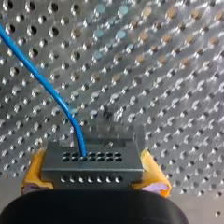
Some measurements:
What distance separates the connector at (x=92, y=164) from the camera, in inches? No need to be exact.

about 4 inches

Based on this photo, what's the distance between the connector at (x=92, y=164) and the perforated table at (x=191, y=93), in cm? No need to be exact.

about 19 centimetres

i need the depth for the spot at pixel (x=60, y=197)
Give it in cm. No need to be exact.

about 8 centimetres

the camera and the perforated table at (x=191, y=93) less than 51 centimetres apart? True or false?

true

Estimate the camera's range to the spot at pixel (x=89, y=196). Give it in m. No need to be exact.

about 0.08 metres

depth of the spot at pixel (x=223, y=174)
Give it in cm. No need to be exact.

about 32 centimetres

